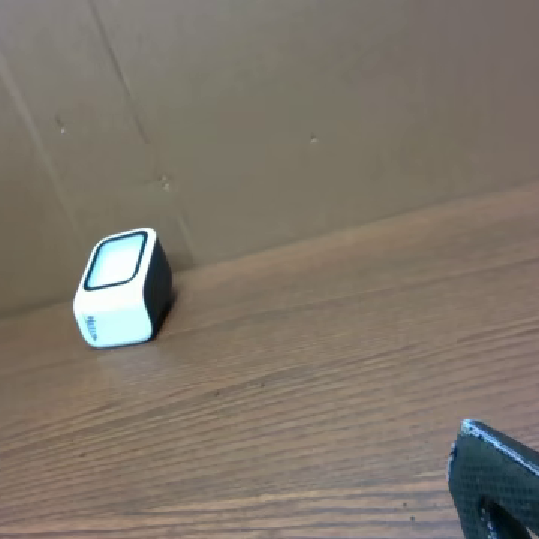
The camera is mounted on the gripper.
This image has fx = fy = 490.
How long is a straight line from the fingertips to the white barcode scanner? roughly 43.0 centimetres
